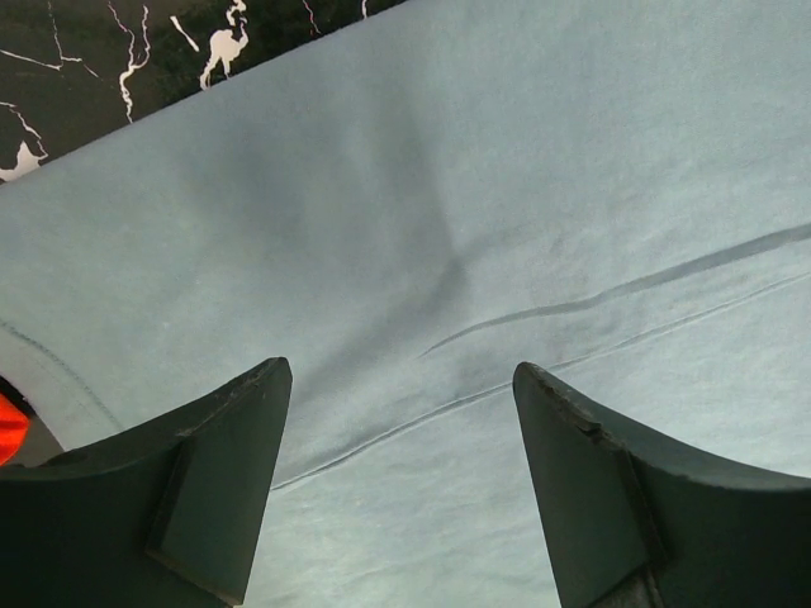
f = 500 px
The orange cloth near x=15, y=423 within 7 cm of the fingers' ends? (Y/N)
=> N
